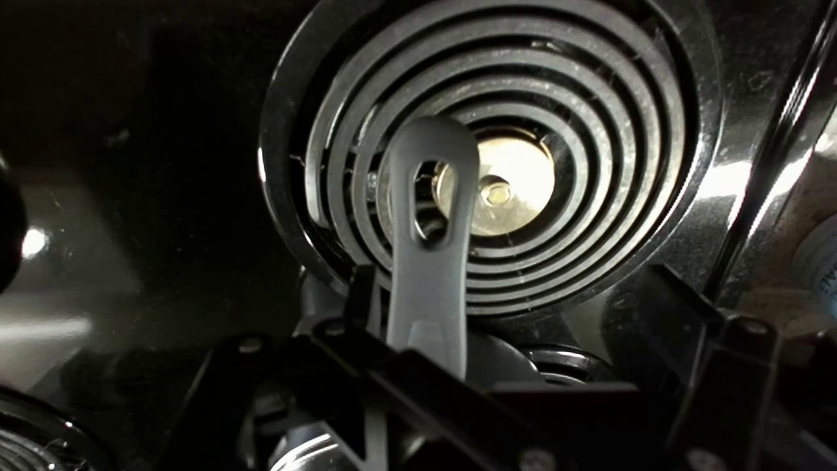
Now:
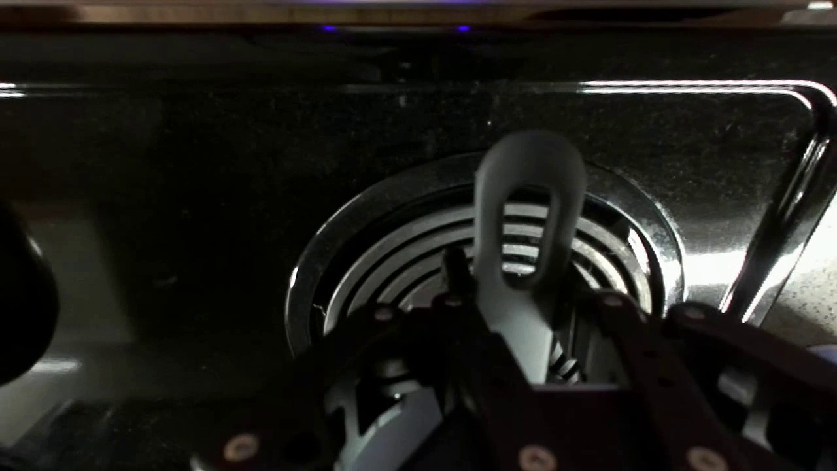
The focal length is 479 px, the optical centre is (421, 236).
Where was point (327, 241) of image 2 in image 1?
[295, 64]
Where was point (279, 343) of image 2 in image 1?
[260, 213]
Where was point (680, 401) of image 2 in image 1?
on the gripper
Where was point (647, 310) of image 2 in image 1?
[677, 132]
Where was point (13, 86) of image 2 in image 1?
out of view
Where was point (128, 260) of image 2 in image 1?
[69, 110]
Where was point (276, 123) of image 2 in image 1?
out of view
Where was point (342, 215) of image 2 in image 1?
[308, 26]
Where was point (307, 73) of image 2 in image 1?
out of view
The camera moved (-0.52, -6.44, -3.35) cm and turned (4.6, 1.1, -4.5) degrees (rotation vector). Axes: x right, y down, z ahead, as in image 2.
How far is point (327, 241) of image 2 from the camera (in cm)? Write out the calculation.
Match in image 1: (295, 64)
Lens distortion: small
Corrected for the turn = (295, 64) rotated by (-4.6, -1.1, 4.5) degrees = (301, 96)
Shift in y = 96 - 241 = -145 px
Pixels from centre = 96 - 236 = -140 px
Depth = (focal length × move down - pixels from centre × move ahead) / shift = (479 × (-6.44) - (-140) × (-3.35)) / (-145) = (-3084.76 - 469) / (-145) = -3553.76 / (-145) = 24.5 cm
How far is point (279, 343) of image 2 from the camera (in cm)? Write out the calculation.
Match in image 1: (260, 213)
Lens distortion: small
Corrected for the turn = (260, 213) rotated by (-4.6, -1.1, 4.5) degrees = (251, 238)
Shift in y = 238 - 343 = -105 px
Pixels from centre = 238 - 236 = 2 px
Depth = (focal length × move down - pixels from centre × move ahead) / shift = (479 × (-6.44) - 2 × (-3.35)) / (-105) = (-3084.76 - (-6.7)) / (-105) = -3078.06 / (-105) = 29.3 cm
